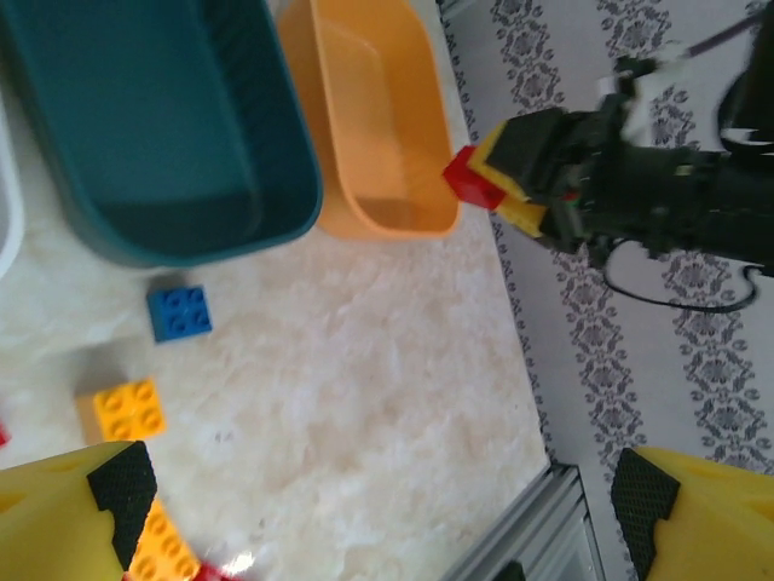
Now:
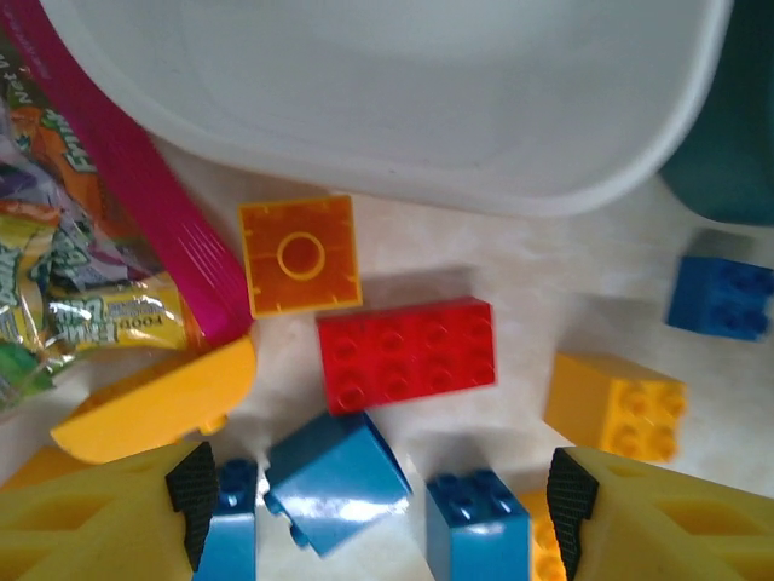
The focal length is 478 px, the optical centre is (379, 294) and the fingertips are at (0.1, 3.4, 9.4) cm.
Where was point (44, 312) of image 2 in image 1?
out of view
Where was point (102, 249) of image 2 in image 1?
out of view
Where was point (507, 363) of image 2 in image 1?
[34, 421]
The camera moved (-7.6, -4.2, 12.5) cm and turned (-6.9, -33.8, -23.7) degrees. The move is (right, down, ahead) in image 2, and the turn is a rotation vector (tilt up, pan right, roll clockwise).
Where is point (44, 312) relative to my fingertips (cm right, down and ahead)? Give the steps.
In image 1: out of view, so can't triangulate
Depth ~ 13.5 cm
Right of the camera = (x - centre x) * depth / focal length = (44 - 379) * 13.5 / 478 = -9.5 cm
Down from the camera = (y - centre y) * depth / focal length = (312 - 294) * 13.5 / 478 = 0.5 cm
Offset = (right, down, depth) - fingertips = (-9.5, 0.5, 13.5) - (0.1, 3.4, 9.4) = (-9.6, -2.9, 4.1) cm
Would closing now pinch that exact spot? no
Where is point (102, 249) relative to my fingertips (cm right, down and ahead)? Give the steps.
In image 1: out of view, so can't triangulate
Depth ~ 13.7 cm
Right of the camera = (x - centre x) * depth / focal length = (102 - 379) * 13.7 / 478 = -7.9 cm
Down from the camera = (y - centre y) * depth / focal length = (249 - 294) * 13.7 / 478 = -1.3 cm
Offset = (right, down, depth) - fingertips = (-7.9, -1.3, 13.7) - (0.1, 3.4, 9.4) = (-8.0, -4.7, 4.3) cm
Would closing now pinch that exact spot? no
